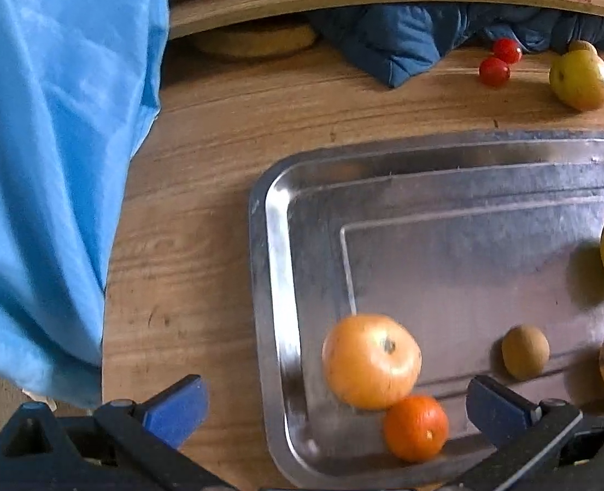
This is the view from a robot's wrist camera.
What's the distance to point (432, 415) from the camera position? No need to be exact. about 170 millimetres
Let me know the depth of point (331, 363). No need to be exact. about 178 millimetres
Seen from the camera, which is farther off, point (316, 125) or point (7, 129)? point (316, 125)
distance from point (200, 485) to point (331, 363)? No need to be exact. about 123 millimetres
